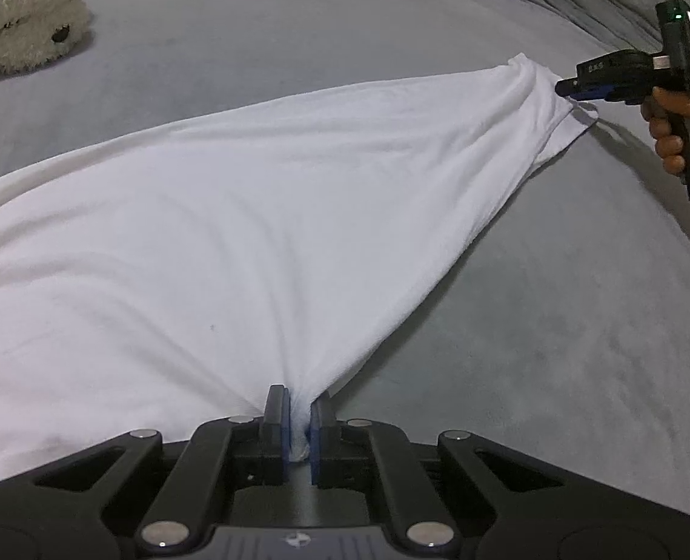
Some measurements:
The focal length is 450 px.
[request] quick check: pixel (205, 290) or pixel (359, 188) closer to cam?
[reply] pixel (205, 290)
[request] Let me know the depth of pixel (475, 103). [inches] Digits only.
[reply] 13.8
[request] Which one's nearer, pixel (586, 149) or pixel (124, 140)?
[reply] pixel (124, 140)
[request] distance camera pixel (672, 203)
[inches] Digits only.
[reply] 14.4
[request] Compute the depth of pixel (259, 13) in camera coordinates. [inches] Digits only.
[reply] 16.4
[request] Find the real distance, not the image one, between pixel (672, 203) and pixel (205, 290). [inches] Digits only.
[reply] 17.4
